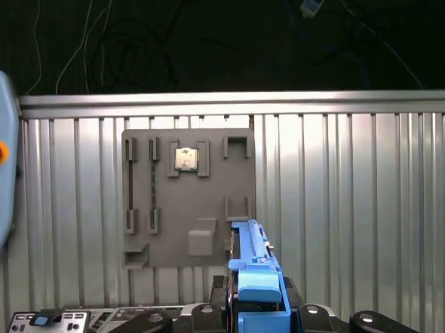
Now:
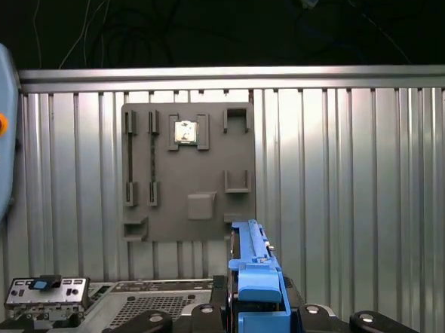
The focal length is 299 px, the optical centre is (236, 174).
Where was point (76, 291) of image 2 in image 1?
[77, 326]
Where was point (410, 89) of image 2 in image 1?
[411, 114]
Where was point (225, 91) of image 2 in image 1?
[226, 116]
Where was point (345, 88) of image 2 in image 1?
[345, 113]
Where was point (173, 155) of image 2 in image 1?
[174, 182]
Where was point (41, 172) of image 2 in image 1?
[41, 198]
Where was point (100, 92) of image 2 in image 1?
[101, 117]
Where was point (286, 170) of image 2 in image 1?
[286, 193]
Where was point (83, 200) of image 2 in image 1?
[84, 226]
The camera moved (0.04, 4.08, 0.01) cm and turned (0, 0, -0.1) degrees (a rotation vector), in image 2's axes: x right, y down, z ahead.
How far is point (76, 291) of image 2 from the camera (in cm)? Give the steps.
Match in image 1: (77, 326)
Lens distortion: small
Corrected for the turn = (77, 326) rotated by (0, 0, 0.1) degrees = (77, 326)
Shift in y = 326 - 291 = 35 px
Pixels from centre = 326 - 174 = 152 px
Depth = (focal length · move down - pixels from centre · move ahead) / shift = (299 · 4.08 - 152 · 0.01) / 35 = (1219.92 - 1.52) / 35 = 1218.4 / 35 = 34.8 cm
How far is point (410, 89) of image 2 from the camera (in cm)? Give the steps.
Match in image 1: (411, 114)
Lens distortion: small
Corrected for the turn = (411, 114) rotated by (0, 0, 0.1) degrees = (411, 114)
Shift in y = 114 - 89 = 25 px
Pixels from centre = 114 - 174 = -60 px
Depth = (focal length · move down - pixels from centre · move ahead) / shift = (299 · 4.08 - (-60) · 0.01) / 25 = (1219.92 - (-0.6)) / 25 = 1220.52 / 25 = 48.8 cm
